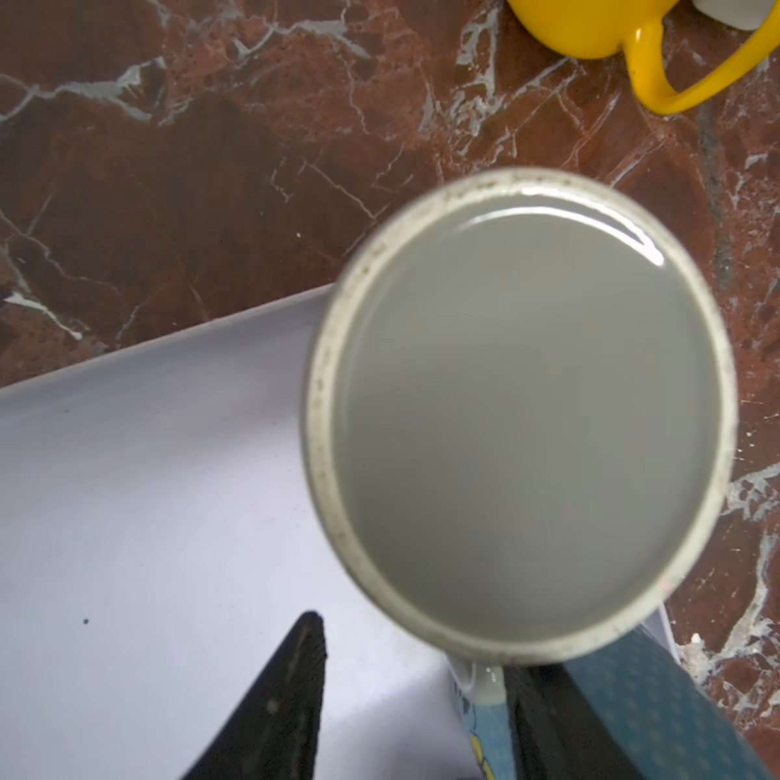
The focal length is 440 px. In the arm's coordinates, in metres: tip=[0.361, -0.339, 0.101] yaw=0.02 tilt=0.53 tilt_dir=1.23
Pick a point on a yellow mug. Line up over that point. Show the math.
Yellow mug: pixel (582, 28)
Going straight down, the gripper lands at: (366, 526)
Error right in the picture ≈ 0.083 m
Error up in the picture ≈ 0.186 m
Picture right, in the arm's axes = (cos(yaw), sin(yaw)) = (cos(0.02), sin(0.02)) = (1.000, 0.020)
Picture up, in the arm's axes = (-sin(yaw), cos(yaw)) = (-0.020, 1.000)
Move = error right × picture right + error up × picture up = 0.083 × (1.000, 0.020) + 0.186 × (-0.020, 1.000) = (0.079, 0.188) m
New position = tip + move = (0.361, -0.339) + (0.079, 0.188) = (0.440, -0.151) m
Length of the move = √(0.079² + 0.188²) = 0.204 m
Lined up before moving (within 0.02 m)? 0.204 ≥ 0.02, so no
